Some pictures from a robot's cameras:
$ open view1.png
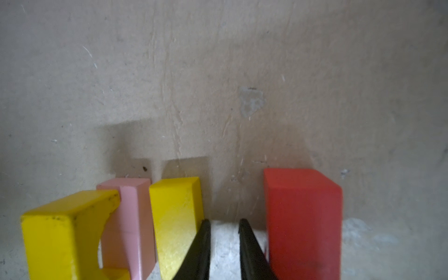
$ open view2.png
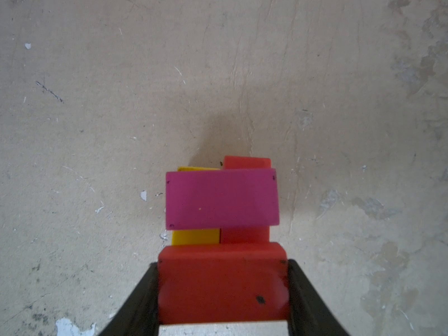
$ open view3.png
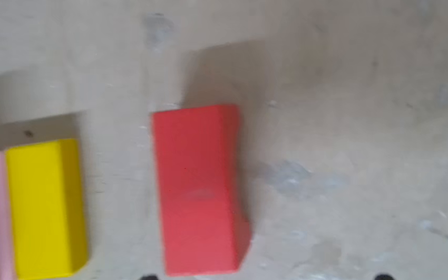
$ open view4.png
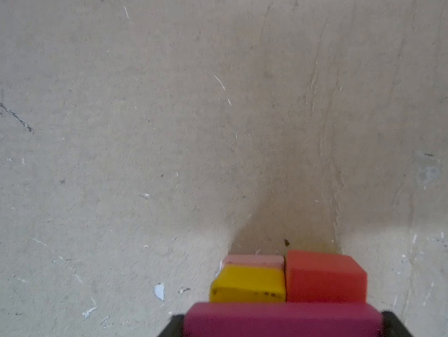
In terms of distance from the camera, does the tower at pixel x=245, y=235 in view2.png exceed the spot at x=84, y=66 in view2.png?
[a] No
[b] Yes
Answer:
[a]
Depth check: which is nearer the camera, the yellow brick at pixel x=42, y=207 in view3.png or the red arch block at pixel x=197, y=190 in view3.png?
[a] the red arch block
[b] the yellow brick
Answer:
[a]
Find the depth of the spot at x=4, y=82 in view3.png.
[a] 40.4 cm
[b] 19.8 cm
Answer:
[b]
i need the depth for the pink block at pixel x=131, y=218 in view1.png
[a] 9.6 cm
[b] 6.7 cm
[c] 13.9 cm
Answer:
[a]
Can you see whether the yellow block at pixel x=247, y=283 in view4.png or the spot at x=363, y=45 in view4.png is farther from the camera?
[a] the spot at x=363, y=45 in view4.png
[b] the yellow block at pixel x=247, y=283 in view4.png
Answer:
[a]
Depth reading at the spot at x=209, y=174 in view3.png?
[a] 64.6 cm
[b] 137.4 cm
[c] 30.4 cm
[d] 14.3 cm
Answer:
[d]
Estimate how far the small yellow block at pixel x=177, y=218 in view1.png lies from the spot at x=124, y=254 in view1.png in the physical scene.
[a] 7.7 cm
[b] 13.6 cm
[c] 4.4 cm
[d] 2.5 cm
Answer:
[c]
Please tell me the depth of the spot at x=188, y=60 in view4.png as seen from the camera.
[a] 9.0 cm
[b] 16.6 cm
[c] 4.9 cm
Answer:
[b]
